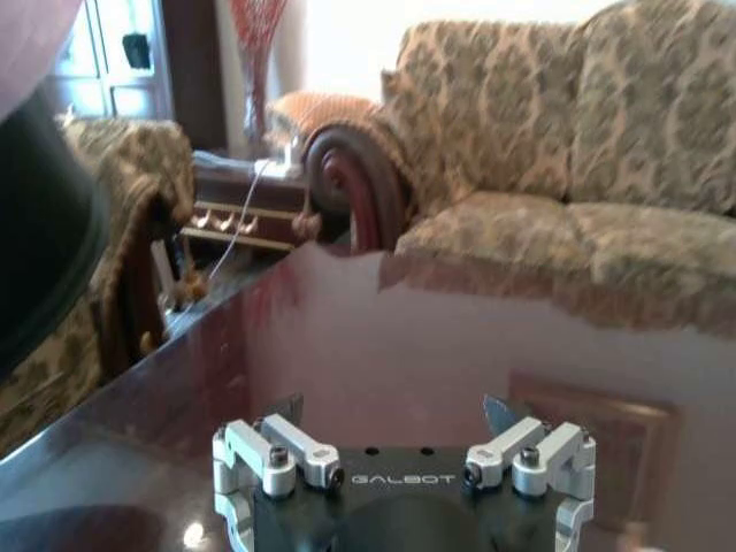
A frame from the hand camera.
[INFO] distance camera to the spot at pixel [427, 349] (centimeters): 43.8
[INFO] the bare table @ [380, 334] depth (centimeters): 46.7
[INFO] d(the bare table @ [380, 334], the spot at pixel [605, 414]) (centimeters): 24.5
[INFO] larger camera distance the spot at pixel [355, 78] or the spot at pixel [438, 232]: spot at pixel [355, 78]
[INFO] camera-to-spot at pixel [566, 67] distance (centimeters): 140.7
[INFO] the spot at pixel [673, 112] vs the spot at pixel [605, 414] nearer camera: spot at pixel [605, 414]
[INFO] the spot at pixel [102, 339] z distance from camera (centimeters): 73.4
